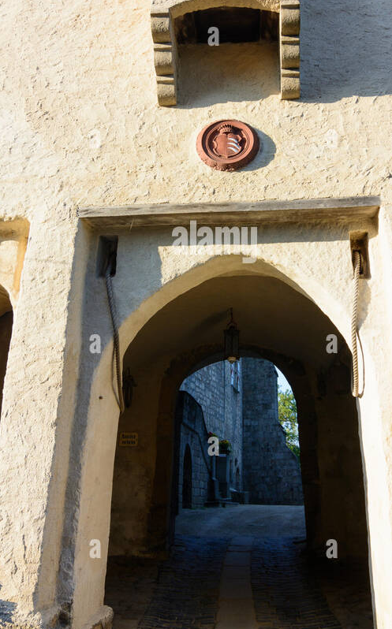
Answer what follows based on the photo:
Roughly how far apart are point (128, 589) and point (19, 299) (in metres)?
4.31

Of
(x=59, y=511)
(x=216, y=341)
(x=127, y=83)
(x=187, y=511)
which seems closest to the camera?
(x=59, y=511)

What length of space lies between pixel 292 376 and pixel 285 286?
2.84 meters

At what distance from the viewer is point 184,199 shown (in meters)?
4.94

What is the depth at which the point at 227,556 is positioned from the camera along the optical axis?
9.47 metres

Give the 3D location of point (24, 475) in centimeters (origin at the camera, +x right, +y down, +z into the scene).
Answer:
(-128, 120, 436)

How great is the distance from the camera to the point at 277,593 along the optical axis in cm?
715

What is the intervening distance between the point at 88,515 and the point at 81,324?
61.6 inches

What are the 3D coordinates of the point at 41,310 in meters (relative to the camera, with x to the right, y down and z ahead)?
(-1.29, -0.04, 4.78)

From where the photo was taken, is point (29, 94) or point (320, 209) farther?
point (29, 94)

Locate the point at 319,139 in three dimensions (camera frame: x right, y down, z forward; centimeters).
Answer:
(112, -158, 496)

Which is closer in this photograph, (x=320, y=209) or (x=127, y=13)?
(x=320, y=209)

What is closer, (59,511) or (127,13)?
(59,511)

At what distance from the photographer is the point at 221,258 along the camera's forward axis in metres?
4.95

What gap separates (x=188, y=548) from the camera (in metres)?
9.89

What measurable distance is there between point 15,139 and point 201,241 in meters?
2.10

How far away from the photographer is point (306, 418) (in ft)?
31.0

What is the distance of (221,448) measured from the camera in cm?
1967

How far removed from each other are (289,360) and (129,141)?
5846 mm

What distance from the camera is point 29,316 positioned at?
188 inches

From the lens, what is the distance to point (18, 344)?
4709 mm

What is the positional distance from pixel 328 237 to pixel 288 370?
5376 millimetres

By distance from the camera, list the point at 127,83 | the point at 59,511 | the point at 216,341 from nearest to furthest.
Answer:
the point at 59,511 → the point at 127,83 → the point at 216,341
